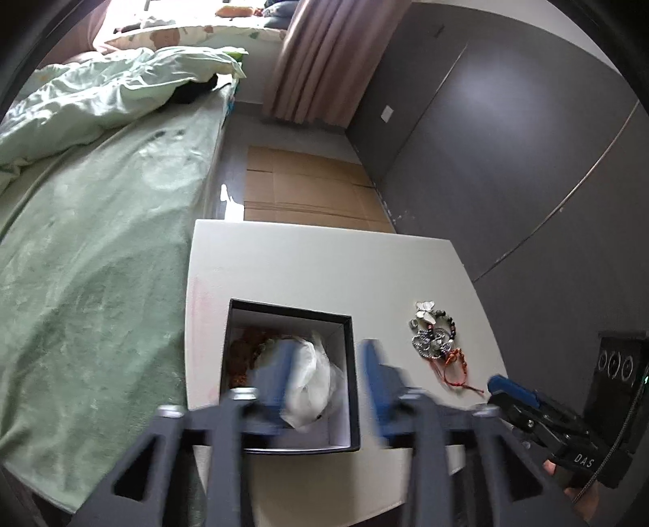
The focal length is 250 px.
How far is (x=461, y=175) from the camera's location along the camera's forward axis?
76.3 centimetres

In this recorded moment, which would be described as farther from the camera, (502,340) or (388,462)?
(502,340)

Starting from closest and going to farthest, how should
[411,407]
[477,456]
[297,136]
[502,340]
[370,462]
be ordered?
[477,456] → [411,407] → [370,462] → [502,340] → [297,136]

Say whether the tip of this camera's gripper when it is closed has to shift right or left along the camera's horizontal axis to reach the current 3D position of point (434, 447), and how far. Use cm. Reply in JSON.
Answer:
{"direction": "right", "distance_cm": 3.0}

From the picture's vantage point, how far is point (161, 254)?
0.793 ft

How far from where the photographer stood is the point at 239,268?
0.877 feet

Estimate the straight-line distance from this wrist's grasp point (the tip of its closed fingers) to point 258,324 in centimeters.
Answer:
9.5

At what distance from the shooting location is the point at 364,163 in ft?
4.566

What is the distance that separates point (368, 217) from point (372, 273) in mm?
863

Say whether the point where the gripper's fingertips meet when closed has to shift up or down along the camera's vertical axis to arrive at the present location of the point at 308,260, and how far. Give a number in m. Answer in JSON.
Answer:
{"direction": "up", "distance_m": 0.061}

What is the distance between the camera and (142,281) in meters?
0.216

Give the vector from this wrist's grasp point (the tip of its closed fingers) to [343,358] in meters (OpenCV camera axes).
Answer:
(0.015, 0.030, 0.074)

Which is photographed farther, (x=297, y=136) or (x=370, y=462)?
(x=297, y=136)

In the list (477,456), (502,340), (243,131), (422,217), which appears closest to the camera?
(477,456)

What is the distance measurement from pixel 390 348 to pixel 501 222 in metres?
0.649

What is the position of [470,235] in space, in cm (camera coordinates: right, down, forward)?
(49.9, -16.2, 75.5)

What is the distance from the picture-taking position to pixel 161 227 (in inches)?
10.13

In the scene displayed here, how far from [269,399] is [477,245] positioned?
0.856 metres

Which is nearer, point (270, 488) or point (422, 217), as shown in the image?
point (270, 488)

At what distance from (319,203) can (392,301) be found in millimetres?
850

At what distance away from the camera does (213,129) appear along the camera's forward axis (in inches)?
17.68

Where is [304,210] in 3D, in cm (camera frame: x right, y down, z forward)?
(-9.1, -30.2, 101.8)

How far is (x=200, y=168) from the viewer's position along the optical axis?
35.9 centimetres

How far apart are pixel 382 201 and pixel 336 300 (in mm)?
1084

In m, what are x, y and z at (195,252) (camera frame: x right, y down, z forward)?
(-0.149, -0.034, 0.256)

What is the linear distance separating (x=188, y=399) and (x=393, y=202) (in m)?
1.179

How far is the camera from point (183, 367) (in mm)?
200
